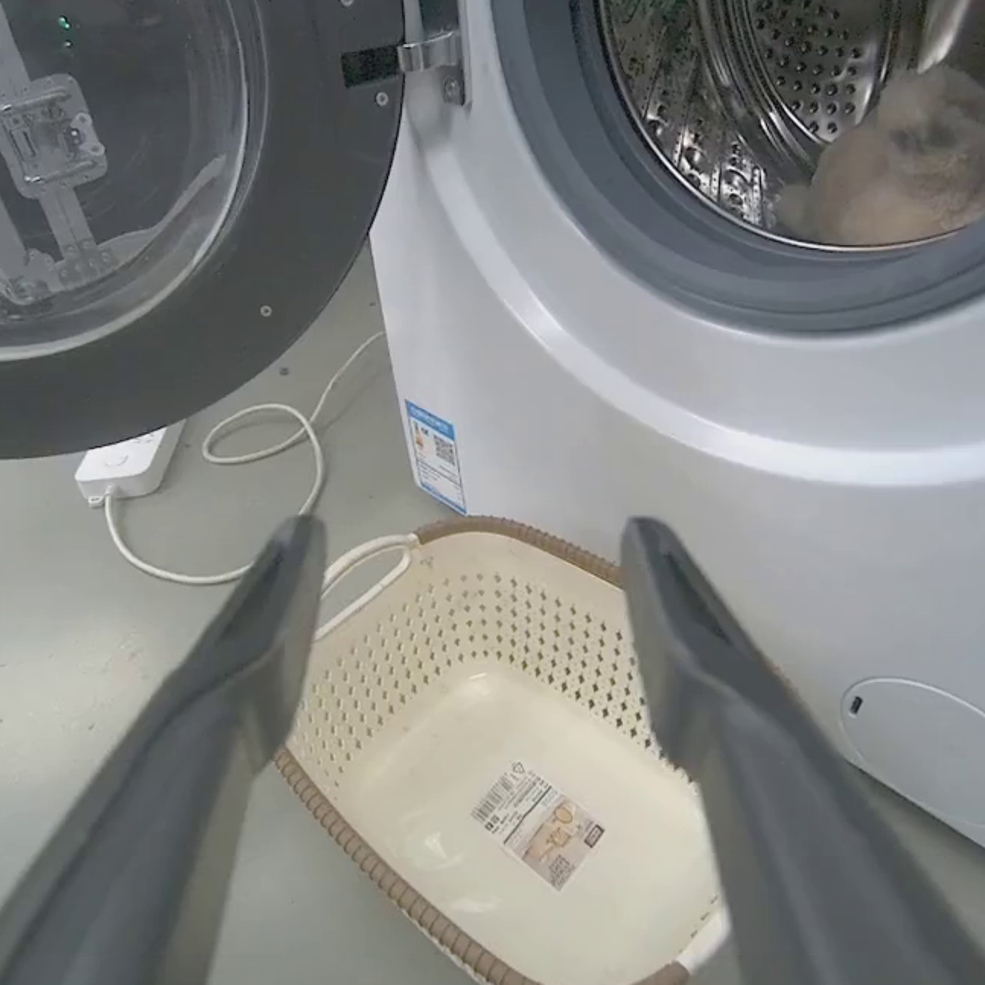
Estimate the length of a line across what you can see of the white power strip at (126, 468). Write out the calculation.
True size ≈ 10.9 cm
Edge pixels: (78, 484), (171, 455)
Size in the image = √((171 - 78)² + (484 - 455)²) = 97 px
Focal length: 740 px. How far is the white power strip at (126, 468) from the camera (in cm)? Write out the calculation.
Distance = focal length × true size / size in the image = 740 × 10.9 / 97 = 83.2 cm
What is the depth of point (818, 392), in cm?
40.0
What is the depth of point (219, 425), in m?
0.963
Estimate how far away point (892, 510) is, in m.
0.383
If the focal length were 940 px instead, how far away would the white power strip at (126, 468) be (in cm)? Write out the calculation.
Distance = focal length × true size / size in the image = 940 × 10.9 / 97 = 105.6 cm
